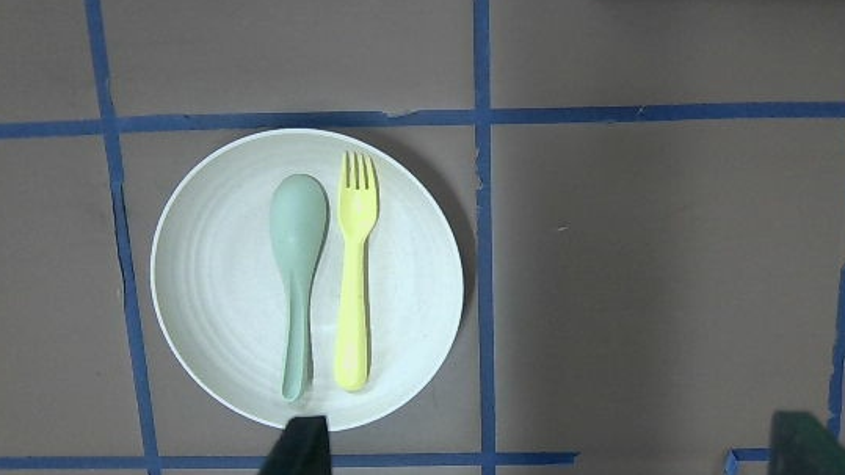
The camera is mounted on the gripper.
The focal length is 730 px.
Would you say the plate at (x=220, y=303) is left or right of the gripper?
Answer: Left, judging by the image.
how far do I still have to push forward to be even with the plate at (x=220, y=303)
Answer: 321 millimetres or so.
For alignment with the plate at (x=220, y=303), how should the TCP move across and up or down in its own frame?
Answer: Move the gripper 203 millimetres to the left and 63 millimetres down.
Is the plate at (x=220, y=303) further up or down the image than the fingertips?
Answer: In the image, the plate at (x=220, y=303) appears further up.
